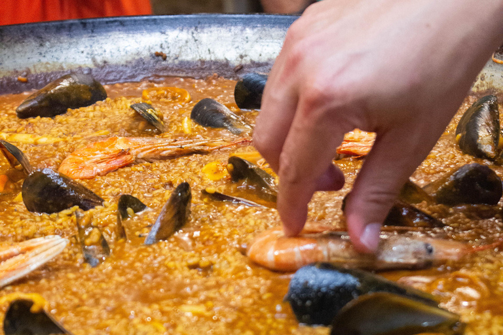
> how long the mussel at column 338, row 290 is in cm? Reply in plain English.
close to 7.7 centimetres
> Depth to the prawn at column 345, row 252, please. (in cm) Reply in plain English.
Roughly 34.3 centimetres from the viewpoint.
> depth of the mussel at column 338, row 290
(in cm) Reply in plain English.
It's 30.6 centimetres away.
